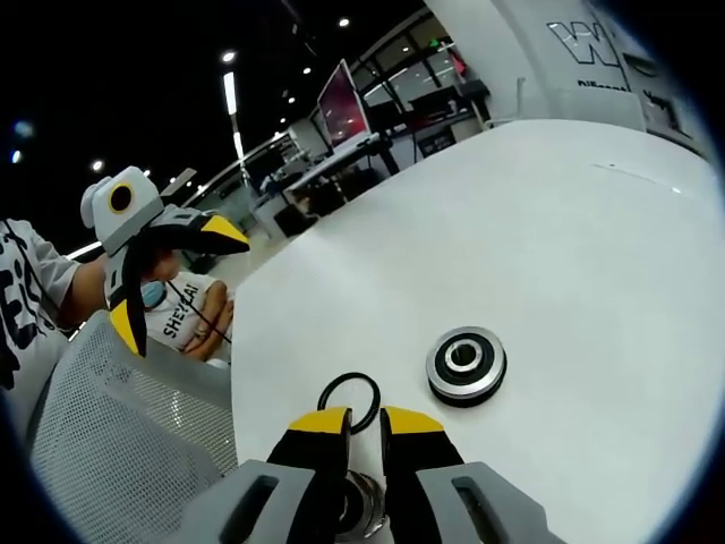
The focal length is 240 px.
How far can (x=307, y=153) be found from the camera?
11.790ft

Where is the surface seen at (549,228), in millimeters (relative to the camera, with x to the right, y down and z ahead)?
(170, -56, 167)

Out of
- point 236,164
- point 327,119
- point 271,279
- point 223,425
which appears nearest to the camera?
point 223,425

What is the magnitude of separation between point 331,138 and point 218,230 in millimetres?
754

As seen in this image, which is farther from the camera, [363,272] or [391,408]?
[363,272]

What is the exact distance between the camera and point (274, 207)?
339.3cm

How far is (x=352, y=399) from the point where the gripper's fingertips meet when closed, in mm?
23

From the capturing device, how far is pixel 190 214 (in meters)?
0.167

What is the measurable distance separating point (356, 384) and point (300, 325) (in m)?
0.107

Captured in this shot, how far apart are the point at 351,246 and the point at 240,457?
11.02 inches

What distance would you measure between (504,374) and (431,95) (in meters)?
3.050

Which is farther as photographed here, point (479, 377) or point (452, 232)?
point (452, 232)

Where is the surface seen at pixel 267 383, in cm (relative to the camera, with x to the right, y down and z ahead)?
(-8.7, 8.4, 19.1)

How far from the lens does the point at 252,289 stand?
15.60 inches

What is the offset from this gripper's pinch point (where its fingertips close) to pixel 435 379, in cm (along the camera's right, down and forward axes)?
(3.1, -1.7, -1.6)

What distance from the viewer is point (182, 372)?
0.630 ft

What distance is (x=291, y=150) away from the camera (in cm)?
419.1

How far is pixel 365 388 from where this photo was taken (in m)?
0.146

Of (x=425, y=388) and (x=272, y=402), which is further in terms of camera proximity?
(x=272, y=402)

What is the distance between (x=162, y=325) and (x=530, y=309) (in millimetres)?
956

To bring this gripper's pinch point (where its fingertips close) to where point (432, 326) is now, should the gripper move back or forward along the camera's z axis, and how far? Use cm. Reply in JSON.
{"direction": "forward", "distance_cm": 3.3}

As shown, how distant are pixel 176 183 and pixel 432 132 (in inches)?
164.76

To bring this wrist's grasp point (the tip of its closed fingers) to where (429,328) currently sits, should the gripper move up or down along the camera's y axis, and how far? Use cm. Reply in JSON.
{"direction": "up", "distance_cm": 3.5}

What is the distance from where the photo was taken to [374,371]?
0.153m

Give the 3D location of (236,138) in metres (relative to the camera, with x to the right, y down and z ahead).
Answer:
(-2.390, -2.795, 3.333)

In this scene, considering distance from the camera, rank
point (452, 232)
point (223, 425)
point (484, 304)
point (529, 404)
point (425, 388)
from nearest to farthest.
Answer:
1. point (529, 404)
2. point (425, 388)
3. point (484, 304)
4. point (223, 425)
5. point (452, 232)

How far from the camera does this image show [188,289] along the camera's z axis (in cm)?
72.3
